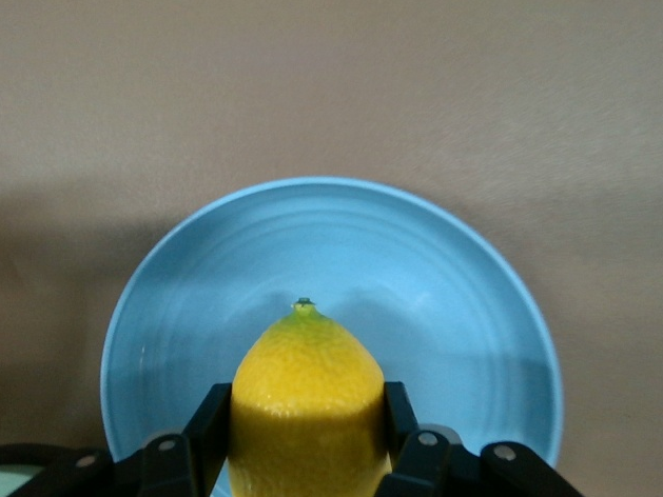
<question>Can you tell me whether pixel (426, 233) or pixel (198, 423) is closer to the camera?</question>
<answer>Pixel (198, 423).</answer>
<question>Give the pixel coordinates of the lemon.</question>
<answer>(305, 391)</answer>
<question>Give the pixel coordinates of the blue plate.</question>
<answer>(448, 280)</answer>
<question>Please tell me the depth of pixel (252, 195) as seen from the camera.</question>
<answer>Pixel (252, 195) sits about 0.172m away.</answer>
